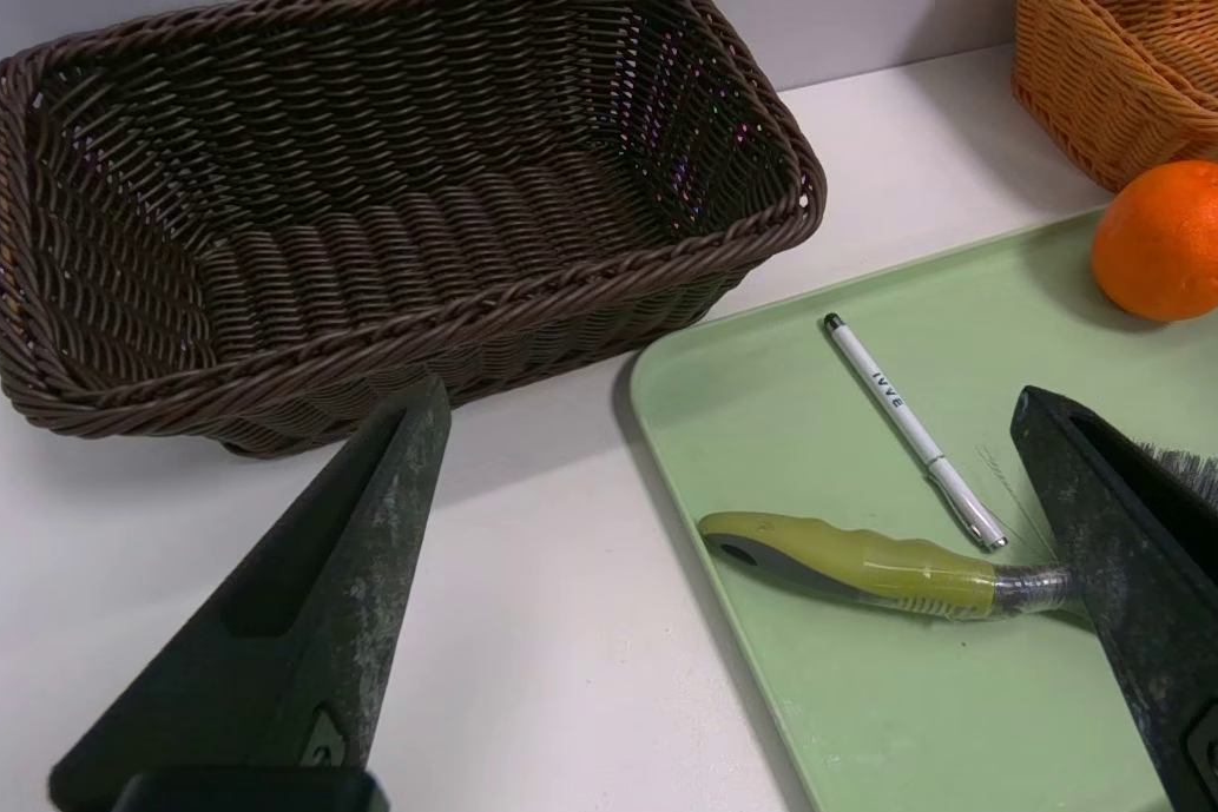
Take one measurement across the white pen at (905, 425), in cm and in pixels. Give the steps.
Actual size ~ 13.7 cm
Edge pixels: (824, 318), (998, 548)
Apparent size = sqrt((998 - 824)**2 + (548 - 318)**2) = 288 px
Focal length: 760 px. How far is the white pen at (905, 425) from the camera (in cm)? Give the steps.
Depth = focal length * actual size / apparent size = 760 * 13.7 / 288 = 36.2 cm
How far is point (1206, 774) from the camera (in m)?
0.08
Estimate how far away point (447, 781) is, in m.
0.28
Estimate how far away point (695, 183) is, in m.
0.38
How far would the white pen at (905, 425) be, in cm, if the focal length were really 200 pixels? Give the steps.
Depth = focal length * actual size / apparent size = 200 * 13.7 / 288 = 9.5 cm
